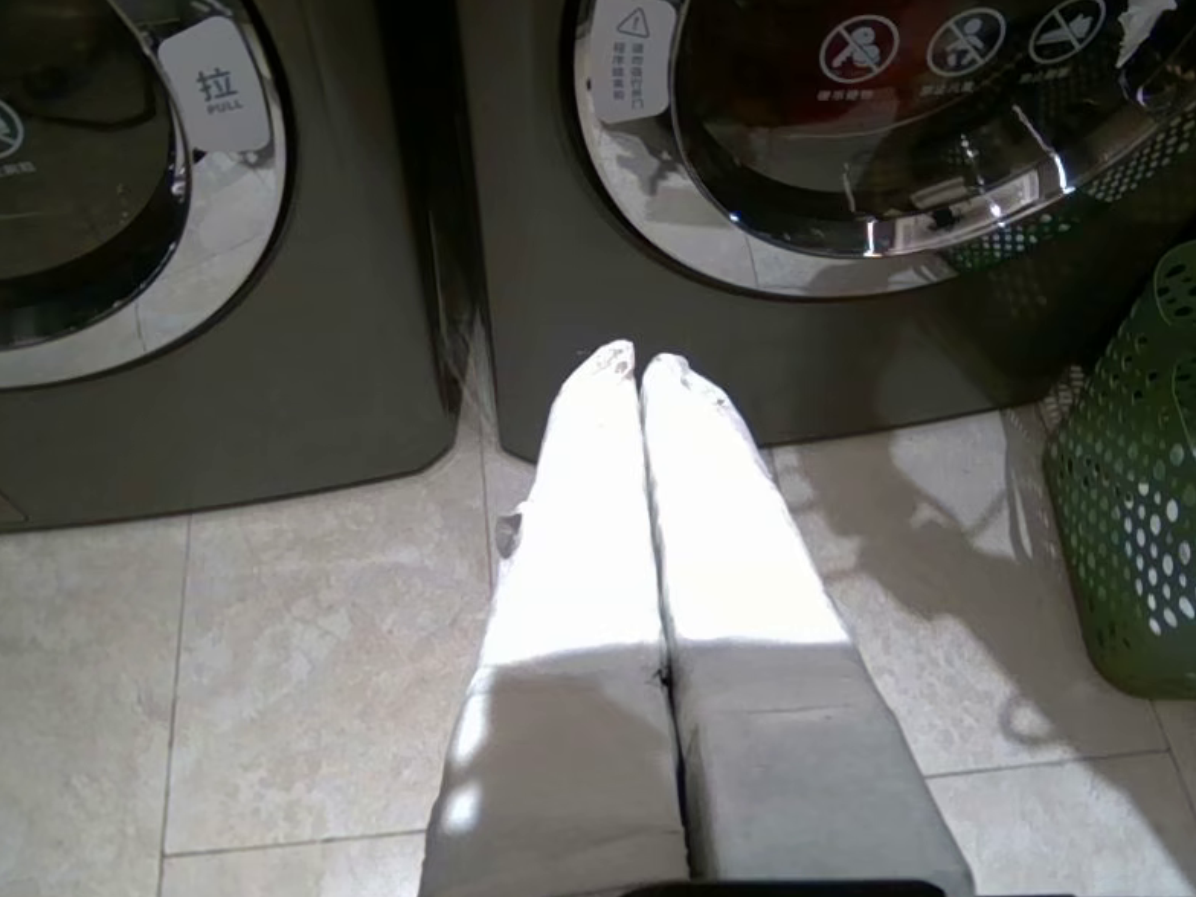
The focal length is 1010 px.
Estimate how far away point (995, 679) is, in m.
1.015
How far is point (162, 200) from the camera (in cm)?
72.6
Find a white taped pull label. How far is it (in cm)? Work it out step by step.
Pixel: (203, 55)
Edge pixels: (177, 105), (258, 74)
Size in the image = √((258 − 177)² + (105 − 74)²) = 87 px
Actual size ≈ 5.7 cm
Depth = focal length × actual size ÷ size in the image = 1010 × 5.7 ÷ 87 = 66.2 cm
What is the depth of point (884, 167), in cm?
78.4
